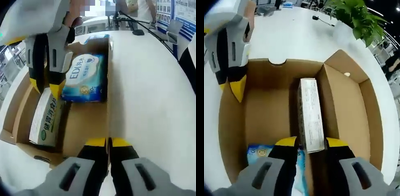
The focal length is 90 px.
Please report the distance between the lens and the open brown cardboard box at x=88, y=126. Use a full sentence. Relative to the camera, the open brown cardboard box at x=88, y=126 sits at a depth of 16.9 centimeters.
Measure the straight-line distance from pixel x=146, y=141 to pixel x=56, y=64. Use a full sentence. The Euclidean distance from pixel x=146, y=141 to pixel x=56, y=64 measures 19.9 centimeters.
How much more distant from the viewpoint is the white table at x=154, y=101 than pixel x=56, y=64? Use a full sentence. From the camera, the white table at x=154, y=101 is more distant than pixel x=56, y=64 by 6.7 centimeters.
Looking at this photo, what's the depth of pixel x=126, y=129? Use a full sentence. By my estimate, pixel x=126, y=129 is 15.4 centimeters from the camera.
